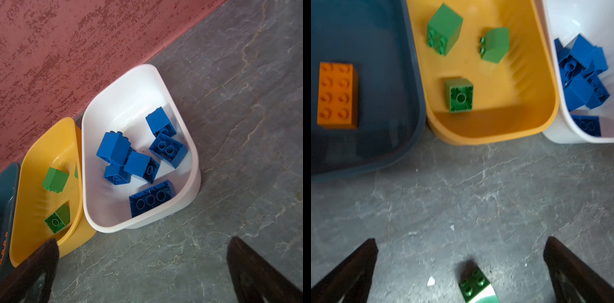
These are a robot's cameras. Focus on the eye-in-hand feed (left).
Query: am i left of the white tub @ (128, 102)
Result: no
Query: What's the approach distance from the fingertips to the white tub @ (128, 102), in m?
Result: 0.299 m
